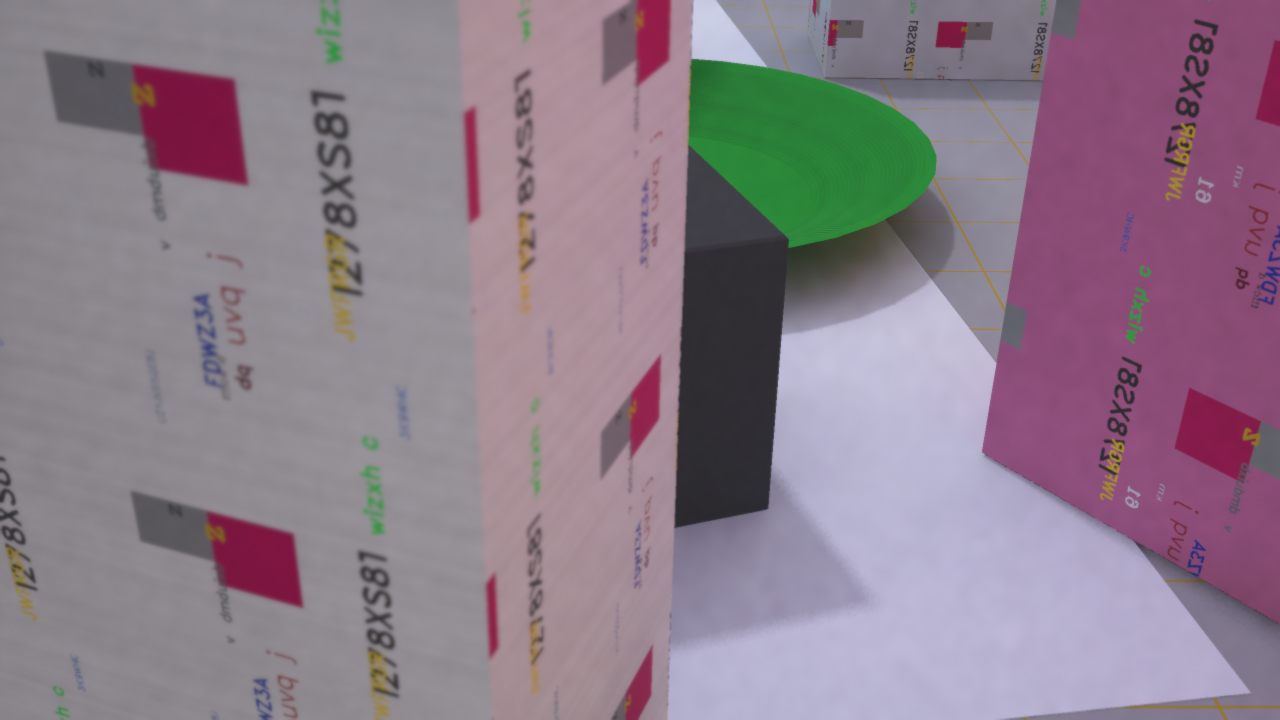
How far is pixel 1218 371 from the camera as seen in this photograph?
0.266 m

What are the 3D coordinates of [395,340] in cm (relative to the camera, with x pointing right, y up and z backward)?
(-2.5, 0.2, -14.1)

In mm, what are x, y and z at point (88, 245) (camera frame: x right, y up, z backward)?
(-60, 12, -151)

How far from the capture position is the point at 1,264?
157 mm

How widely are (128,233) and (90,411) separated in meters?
0.027

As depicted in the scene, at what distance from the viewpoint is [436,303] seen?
0.137m

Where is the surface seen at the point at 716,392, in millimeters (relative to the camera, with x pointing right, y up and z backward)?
(16, -7, -282)

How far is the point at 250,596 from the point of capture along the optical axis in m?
0.168

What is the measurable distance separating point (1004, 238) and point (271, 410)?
1.057ft

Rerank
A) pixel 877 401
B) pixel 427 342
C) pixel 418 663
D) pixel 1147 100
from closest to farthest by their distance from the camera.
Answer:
pixel 427 342
pixel 418 663
pixel 1147 100
pixel 877 401

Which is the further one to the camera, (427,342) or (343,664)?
(343,664)

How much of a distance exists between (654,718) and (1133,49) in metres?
0.152

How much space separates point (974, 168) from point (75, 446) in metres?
0.375

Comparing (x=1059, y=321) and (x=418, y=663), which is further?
(x=1059, y=321)

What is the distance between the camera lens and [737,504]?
0.298 m

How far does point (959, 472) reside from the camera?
317mm

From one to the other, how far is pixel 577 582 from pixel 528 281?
5.1cm

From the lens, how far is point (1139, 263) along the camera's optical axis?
0.896 feet

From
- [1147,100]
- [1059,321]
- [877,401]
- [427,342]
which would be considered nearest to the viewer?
[427,342]

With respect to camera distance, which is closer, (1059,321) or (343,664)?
(343,664)

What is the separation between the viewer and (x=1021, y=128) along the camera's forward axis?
1.705 ft

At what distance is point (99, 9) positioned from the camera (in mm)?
135

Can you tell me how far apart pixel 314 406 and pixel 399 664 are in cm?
3.5
